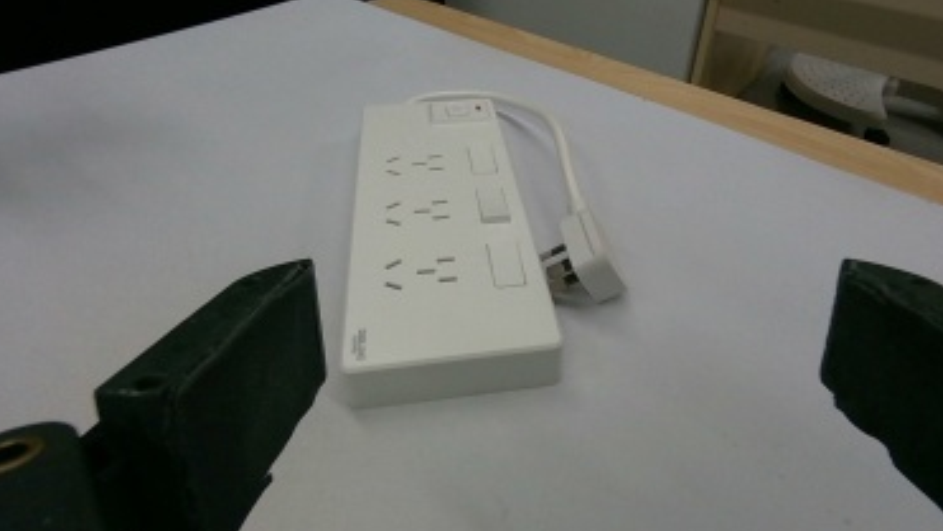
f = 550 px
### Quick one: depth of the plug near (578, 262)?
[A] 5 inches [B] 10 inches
B

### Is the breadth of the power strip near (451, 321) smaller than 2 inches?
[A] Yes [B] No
B

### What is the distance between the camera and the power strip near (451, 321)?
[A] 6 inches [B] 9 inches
B

